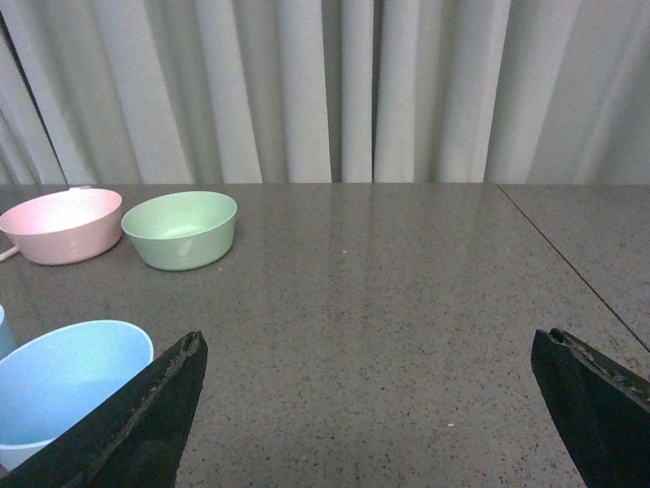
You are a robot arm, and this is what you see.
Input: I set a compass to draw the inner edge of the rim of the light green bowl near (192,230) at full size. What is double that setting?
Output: around 11.3 centimetres
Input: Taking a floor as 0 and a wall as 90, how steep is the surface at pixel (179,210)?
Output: around 73 deg
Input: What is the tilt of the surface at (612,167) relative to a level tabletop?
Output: around 84 deg
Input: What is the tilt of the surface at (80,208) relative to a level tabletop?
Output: around 61 deg
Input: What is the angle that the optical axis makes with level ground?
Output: around 29 deg
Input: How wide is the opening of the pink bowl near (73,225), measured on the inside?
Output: around 10.9 centimetres
